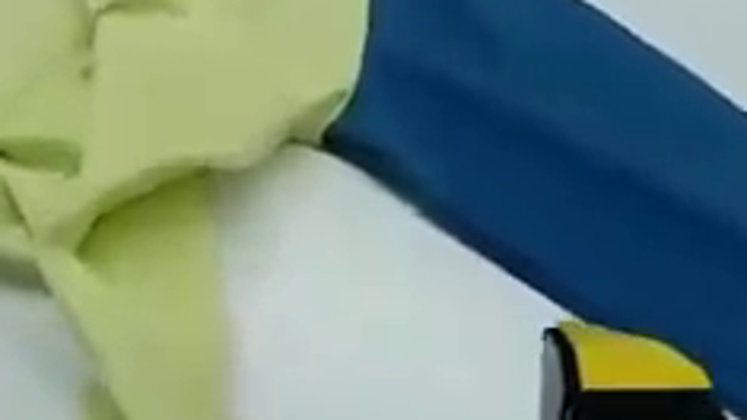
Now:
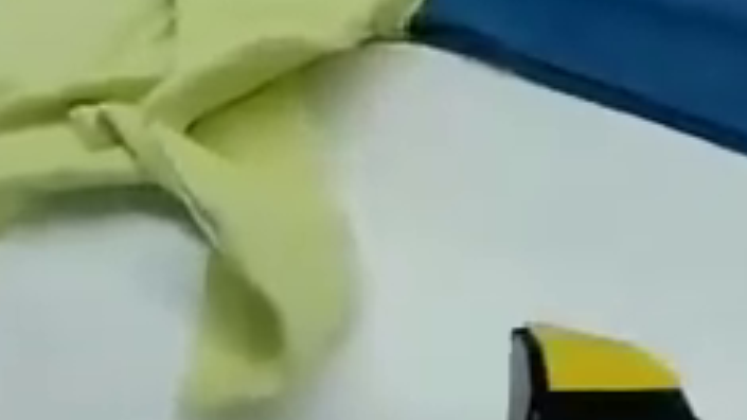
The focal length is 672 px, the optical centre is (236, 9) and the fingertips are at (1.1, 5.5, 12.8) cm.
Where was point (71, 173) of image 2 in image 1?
out of view
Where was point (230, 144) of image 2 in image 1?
[127, 248]
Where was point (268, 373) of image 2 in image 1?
out of view
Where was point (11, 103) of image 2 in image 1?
out of view
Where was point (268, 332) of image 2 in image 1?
out of view
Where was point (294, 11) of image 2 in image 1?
[212, 96]
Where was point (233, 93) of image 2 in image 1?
[135, 191]
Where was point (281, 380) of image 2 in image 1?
out of view
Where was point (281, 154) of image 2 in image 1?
[175, 268]
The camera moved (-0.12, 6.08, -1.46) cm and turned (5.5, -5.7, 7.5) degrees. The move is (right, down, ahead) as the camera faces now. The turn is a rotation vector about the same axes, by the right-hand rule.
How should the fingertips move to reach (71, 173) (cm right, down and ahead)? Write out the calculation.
In image 1: out of view, so can't triangulate
Depth ≈ 25.4 cm
Right of the camera ≈ -6.5 cm
Down from the camera ≈ 6.4 cm
From the fingertips = (right, down, depth) - fingertips = (-6.5, 6.4, 25.4) - (1.1, 5.5, 12.8) = (-7.6, 0.9, 12.6) cm
If I closed now, would that point be between the fingertips? no
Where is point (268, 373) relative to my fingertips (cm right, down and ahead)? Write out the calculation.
In image 1: out of view, so can't triangulate
Depth ≈ 15.4 cm
Right of the camera ≈ 0.8 cm
Down from the camera ≈ 9.3 cm
From the fingertips = (right, down, depth) - fingertips = (0.8, 9.3, 15.4) - (1.1, 5.5, 12.8) = (-0.3, 3.8, 2.6) cm
If I closed now, would that point be between the fingertips? no
